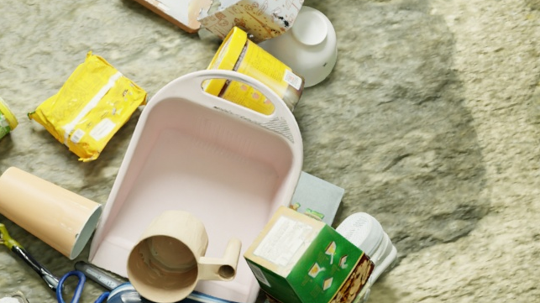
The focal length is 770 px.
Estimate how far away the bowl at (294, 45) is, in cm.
105.3
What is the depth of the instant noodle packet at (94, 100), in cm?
100.3
